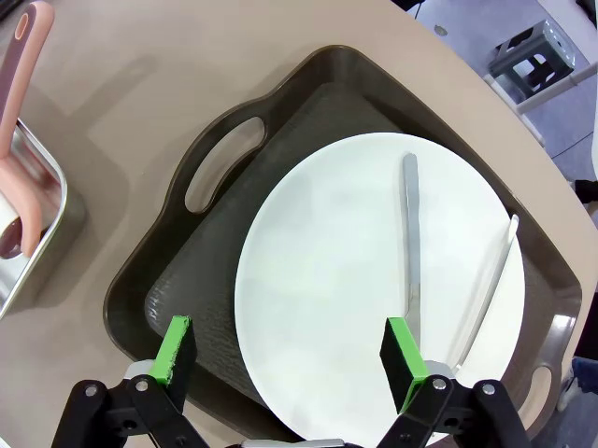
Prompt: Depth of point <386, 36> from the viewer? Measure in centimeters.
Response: Around 29.4 cm

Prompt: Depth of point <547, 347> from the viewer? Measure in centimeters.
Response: Around 28.3 cm

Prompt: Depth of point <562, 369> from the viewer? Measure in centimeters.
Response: Around 29.7 cm

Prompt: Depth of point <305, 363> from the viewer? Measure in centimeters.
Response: Around 22.0 cm

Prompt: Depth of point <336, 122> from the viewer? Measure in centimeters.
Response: Around 26.8 cm

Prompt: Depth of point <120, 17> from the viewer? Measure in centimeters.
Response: Around 24.1 cm

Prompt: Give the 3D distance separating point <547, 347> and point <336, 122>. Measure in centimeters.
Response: Around 32.3 cm

